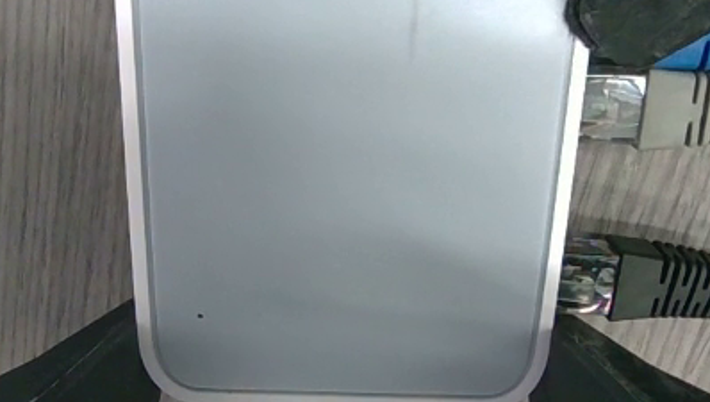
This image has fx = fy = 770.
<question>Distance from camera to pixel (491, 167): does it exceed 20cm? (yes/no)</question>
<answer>No.</answer>
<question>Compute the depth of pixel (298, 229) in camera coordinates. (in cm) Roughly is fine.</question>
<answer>12cm.</answer>
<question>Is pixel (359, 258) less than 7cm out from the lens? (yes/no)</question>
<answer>No.</answer>
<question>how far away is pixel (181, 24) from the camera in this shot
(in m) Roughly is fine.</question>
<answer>0.11m.</answer>
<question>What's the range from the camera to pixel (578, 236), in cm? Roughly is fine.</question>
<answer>14cm.</answer>
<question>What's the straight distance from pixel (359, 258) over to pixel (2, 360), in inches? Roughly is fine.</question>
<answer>3in.</answer>
